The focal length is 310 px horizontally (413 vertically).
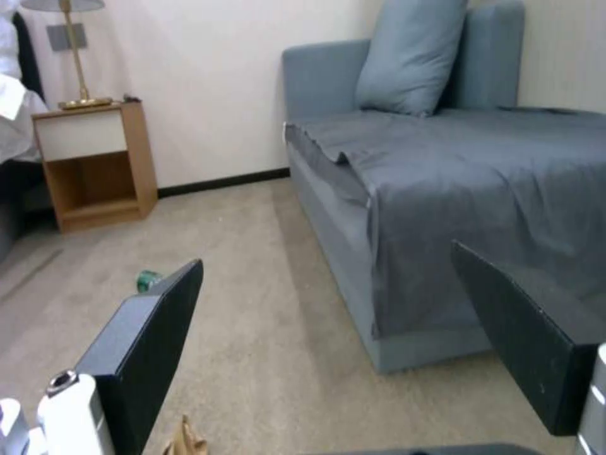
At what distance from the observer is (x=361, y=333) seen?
0.690 meters

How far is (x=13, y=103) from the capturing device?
46.25 inches

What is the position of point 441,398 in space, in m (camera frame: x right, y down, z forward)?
(0.254, 0.240, 0.564)

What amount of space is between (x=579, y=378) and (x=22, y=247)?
1915 mm

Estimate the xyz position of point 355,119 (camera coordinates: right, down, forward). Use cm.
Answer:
(20.5, -30.6, 121.8)

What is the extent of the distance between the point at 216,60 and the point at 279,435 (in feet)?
5.410

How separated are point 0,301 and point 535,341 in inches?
56.74

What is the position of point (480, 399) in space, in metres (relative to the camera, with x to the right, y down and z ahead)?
(0.318, 0.236, 0.553)

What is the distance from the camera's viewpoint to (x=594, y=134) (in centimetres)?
65.4

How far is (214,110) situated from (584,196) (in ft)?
5.637

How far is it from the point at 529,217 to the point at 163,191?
1.848 metres

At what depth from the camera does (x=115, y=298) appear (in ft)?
3.198

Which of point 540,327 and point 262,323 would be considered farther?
point 262,323

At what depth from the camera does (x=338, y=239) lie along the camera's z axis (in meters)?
0.715

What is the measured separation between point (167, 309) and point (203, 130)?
1899 mm

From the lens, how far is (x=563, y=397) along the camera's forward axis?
0.251 feet

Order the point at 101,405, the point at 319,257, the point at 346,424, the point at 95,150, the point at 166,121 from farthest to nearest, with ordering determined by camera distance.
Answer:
the point at 166,121
the point at 95,150
the point at 319,257
the point at 346,424
the point at 101,405

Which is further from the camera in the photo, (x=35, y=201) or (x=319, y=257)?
(x=35, y=201)

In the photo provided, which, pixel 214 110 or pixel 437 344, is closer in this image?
pixel 437 344

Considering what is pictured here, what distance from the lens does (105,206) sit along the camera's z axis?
158.6 cm

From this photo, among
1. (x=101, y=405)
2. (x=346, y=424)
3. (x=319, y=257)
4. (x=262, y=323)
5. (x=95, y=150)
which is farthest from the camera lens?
(x=95, y=150)

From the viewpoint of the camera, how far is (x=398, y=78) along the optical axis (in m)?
1.270

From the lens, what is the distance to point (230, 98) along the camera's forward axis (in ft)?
6.040
